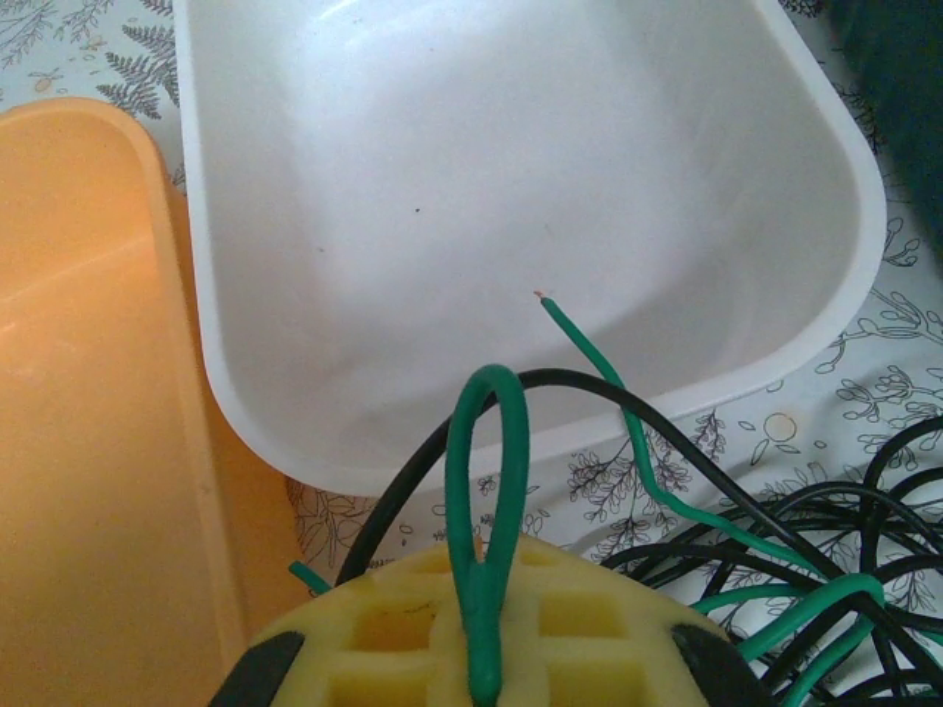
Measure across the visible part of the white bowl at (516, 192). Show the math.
Real size ≈ 16.3 cm
Edges: (193, 248), (883, 248)
Size in pixels = 883 − 193 = 690 px
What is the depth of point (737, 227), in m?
0.190
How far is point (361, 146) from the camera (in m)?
0.232
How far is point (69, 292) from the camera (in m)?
0.232
